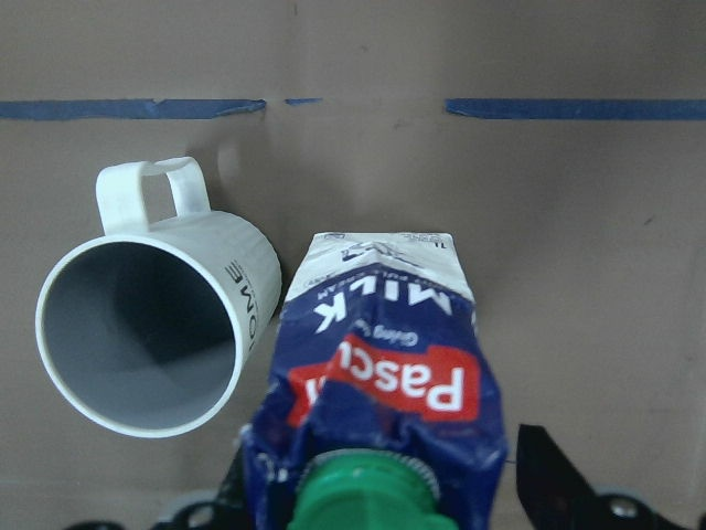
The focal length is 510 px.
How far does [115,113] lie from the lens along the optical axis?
0.266 metres

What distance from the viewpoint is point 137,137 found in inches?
10.56

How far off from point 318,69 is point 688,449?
0.306m

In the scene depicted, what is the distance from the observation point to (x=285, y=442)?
0.112 m

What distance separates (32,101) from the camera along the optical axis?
0.870ft

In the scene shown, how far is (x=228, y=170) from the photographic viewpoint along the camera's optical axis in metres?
0.271

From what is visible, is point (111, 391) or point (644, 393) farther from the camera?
point (644, 393)

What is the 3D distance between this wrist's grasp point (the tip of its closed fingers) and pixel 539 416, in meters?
0.174

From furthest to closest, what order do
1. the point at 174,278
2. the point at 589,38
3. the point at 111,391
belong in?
the point at 174,278
the point at 589,38
the point at 111,391

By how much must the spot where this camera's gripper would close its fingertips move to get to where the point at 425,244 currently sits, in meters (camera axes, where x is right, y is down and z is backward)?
(0.019, -0.068, -0.072)

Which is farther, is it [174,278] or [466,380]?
[174,278]

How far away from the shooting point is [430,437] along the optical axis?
11.0cm

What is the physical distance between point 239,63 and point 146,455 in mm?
240

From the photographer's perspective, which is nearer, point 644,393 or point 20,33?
point 20,33

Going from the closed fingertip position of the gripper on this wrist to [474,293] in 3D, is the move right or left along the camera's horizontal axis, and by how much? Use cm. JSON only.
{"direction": "right", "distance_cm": 5.3}

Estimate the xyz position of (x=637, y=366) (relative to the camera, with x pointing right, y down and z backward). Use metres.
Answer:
(0.159, 0.060, -0.291)

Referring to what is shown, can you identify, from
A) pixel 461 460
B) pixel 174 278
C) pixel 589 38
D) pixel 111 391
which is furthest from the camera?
pixel 174 278

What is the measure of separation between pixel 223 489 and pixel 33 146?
0.767 ft

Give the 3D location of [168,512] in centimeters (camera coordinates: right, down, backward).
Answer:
(-12.3, 16.2, -32.7)

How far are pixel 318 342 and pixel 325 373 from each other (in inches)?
0.67

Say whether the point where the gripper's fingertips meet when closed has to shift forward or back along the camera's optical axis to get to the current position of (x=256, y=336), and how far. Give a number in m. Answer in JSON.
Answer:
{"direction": "forward", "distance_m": 0.060}

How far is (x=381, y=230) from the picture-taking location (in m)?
0.276

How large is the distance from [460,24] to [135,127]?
174 mm

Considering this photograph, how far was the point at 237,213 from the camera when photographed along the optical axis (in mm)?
276

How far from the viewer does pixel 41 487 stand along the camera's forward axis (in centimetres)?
32.6

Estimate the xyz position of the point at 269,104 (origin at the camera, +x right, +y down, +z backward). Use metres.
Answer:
(-0.046, -0.081, -0.262)

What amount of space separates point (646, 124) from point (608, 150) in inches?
0.88
